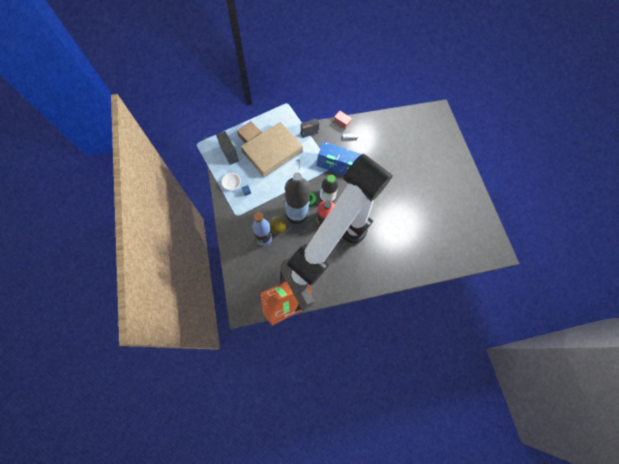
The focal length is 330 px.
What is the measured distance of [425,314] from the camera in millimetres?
2100

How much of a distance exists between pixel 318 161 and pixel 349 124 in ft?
0.89

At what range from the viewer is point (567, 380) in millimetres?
1468

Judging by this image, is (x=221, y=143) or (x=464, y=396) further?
(x=464, y=396)

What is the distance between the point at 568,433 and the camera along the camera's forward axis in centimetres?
152.2

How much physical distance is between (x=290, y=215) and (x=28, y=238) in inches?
77.66

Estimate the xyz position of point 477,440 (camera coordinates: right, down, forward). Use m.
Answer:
(0.946, 1.175, 1.874)

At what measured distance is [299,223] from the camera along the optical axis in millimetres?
1339

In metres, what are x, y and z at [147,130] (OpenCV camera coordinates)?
(-1.207, -0.753, 2.477)

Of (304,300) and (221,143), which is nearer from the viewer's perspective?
(304,300)

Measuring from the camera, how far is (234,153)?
53.56 inches

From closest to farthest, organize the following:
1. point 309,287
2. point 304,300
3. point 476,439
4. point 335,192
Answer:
point 304,300 → point 309,287 → point 335,192 → point 476,439

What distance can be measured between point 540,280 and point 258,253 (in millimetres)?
1972

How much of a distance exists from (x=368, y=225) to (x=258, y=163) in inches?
20.64

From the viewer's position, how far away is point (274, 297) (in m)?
1.08

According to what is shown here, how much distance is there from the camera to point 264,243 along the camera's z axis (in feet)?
4.17

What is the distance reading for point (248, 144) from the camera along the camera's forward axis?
1402 millimetres

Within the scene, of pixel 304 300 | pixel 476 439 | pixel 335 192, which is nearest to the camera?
pixel 304 300

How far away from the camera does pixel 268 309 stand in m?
1.08

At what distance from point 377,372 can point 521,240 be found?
1.36 m

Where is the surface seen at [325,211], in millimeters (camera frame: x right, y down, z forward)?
(59, -77, 1236)

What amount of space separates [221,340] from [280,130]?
4.245 feet

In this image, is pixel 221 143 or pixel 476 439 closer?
pixel 221 143
